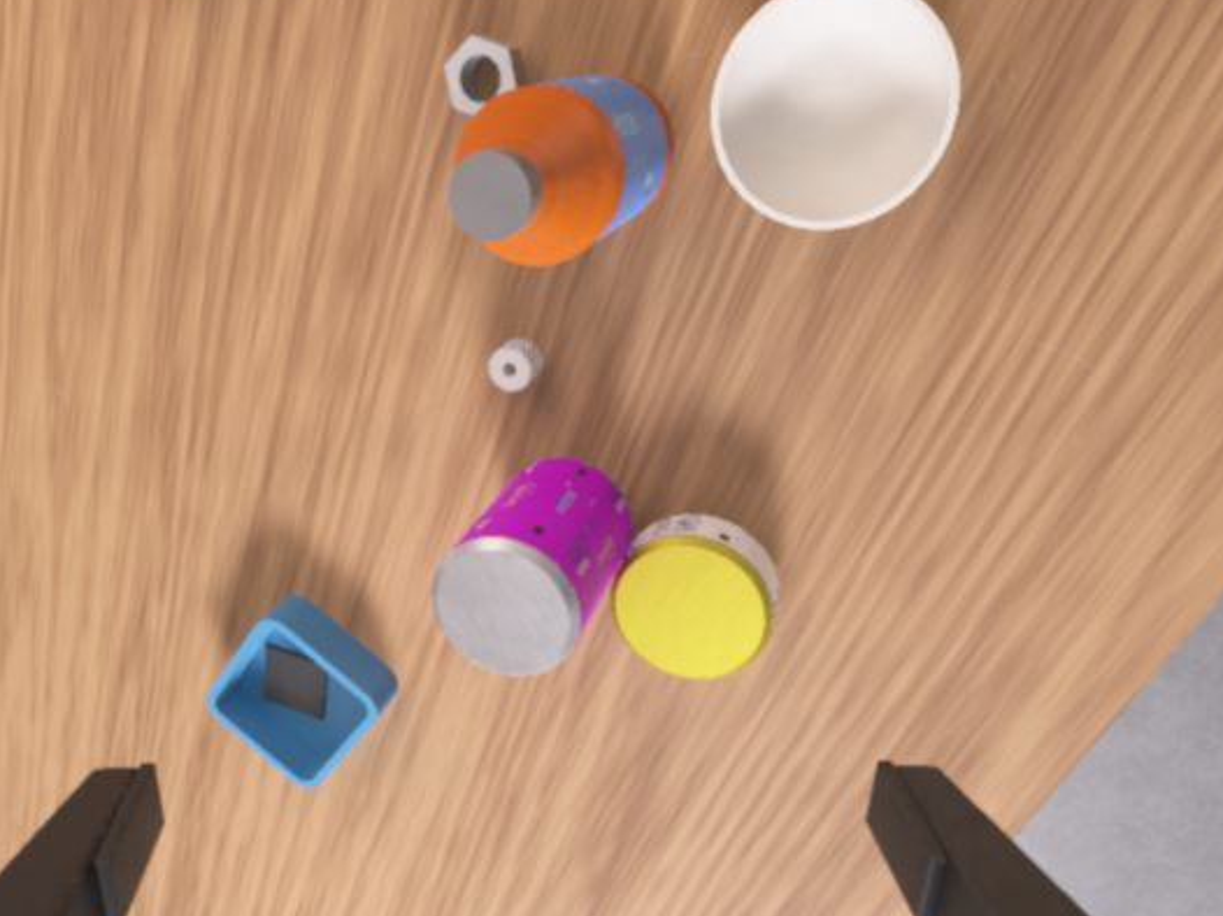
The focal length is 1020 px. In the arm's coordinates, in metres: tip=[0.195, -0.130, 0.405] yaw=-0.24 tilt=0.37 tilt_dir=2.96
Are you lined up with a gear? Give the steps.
Gear: at (515, 366)
Where the gripper would land: (811, 222)
Error right in the picture: about -0.135 m
Error up in the picture: about -0.077 m
Picture right, in the arm's axes = (cos(yaw), sin(yaw)) = (cos(-0.24), sin(-0.24)) = (0.971, -0.238)
Picture up, in the arm's axes = (-sin(yaw), cos(yaw)) = (0.238, 0.971)
Move = error right * picture right + error up * picture up = -0.135 * (0.971, -0.238) + (-0.077) * (0.238, 0.971) = (-0.149, -0.043) m
New position = tip + move = (0.195, -0.130) + (-0.149, -0.043) = (0.046, -0.173) m
Length of the move = sqrt((-0.149)^2 + (-0.043)^2) = 0.155 m
Lined up (within 0.02 m)? 0.155 >= 0.02, so no
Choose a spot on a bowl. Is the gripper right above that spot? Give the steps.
Bowl: at (835, 101)
Where the gripper would land: (811, 222)
Error right in the picture: about 0.003 m
Error up in the picture: about 0.051 m
Picture right, in the arm's axes = (cos(yaw), sin(yaw)) = (cos(-0.24), sin(-0.24)) = (0.971, -0.238)
Picture up, in the arm's axes = (-sin(yaw), cos(yaw)) = (0.238, 0.971)
Move = error right * picture right + error up * picture up = 0.003 * (0.971, -0.238) + 0.051 * (0.238, 0.971) = (0.015, 0.049) m
New position = tip + move = (0.195, -0.130) + (0.015, 0.049) = (0.210, -0.081) m
Length of the move = sqrt(0.015^2 + 0.049^2) = 0.051 m
Lined up (within 0.02 m)? 0.051 >= 0.02, so no
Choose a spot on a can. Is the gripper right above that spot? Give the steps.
Can: at (533, 568)
Where the gripper would land: (811, 222)
Error right in the picture: about -0.092 m
Error up in the picture: about -0.140 m
Picture right, in the arm's axes = (cos(yaw), sin(yaw)) = (cos(-0.24), sin(-0.24)) = (0.971, -0.238)
Picture up, in the arm's axes = (-sin(yaw), cos(yaw)) = (0.238, 0.971)
Move = error right * picture right + error up * picture up = -0.092 * (0.971, -0.238) + (-0.140) * (0.238, 0.971) = (-0.123, -0.114) m
New position = tip + move = (0.195, -0.130) + (-0.123, -0.114) = (0.072, -0.244) m
Length of the move = sqrt((-0.123)^2 + (-0.114)^2) = 0.168 m
Lined up (within 0.02 m)? 0.168 >= 0.02, so no
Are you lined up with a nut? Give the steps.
Nut: at (466, 68)
Where the gripper would land: (811, 222)
Error right in the picture: about -0.164 m
Error up in the picture: about 0.061 m
Picture right, in the arm's axes = (cos(yaw), sin(yaw)) = (cos(-0.24), sin(-0.24)) = (0.971, -0.238)
Picture up, in the arm's axes = (-sin(yaw), cos(yaw)) = (0.238, 0.971)
Move = error right * picture right + error up * picture up = -0.164 * (0.971, -0.238) + 0.061 * (0.238, 0.971) = (-0.145, 0.098) m
New position = tip + move = (0.195, -0.130) + (-0.145, 0.098) = (0.050, -0.032) m
Length of the move = sqrt((-0.145)^2 + 0.098^2) = 0.175 m
Lined up (within 0.02 m)? 0.175 >= 0.02, so no
